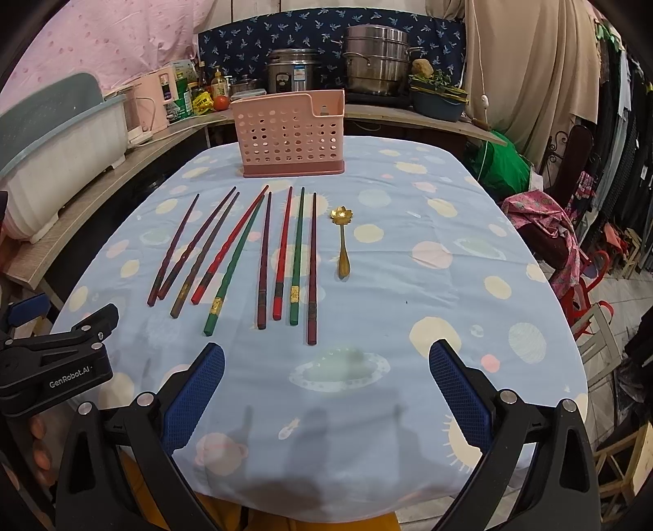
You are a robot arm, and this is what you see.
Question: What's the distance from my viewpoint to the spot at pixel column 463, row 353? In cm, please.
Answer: about 18.6 cm

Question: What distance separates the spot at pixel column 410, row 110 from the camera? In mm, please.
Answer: about 831 mm

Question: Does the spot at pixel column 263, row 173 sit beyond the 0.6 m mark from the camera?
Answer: no

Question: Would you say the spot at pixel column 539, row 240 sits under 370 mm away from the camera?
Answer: no

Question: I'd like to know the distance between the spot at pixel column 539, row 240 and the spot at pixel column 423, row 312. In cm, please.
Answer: about 99.4 cm

